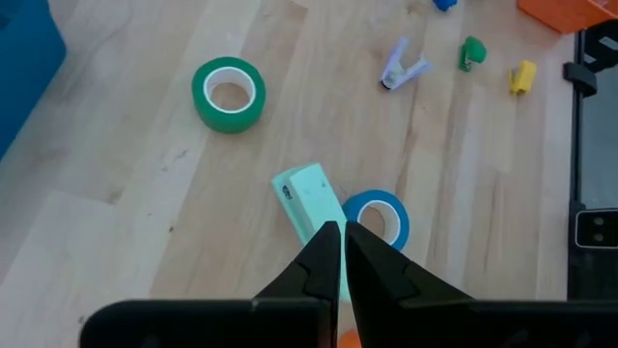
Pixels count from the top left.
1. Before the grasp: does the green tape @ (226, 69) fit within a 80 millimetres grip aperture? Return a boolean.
true
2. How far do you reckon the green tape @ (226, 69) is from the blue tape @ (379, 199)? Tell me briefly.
Somewhere around 176 millimetres.
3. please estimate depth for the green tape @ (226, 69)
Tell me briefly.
Looks like 269 millimetres.
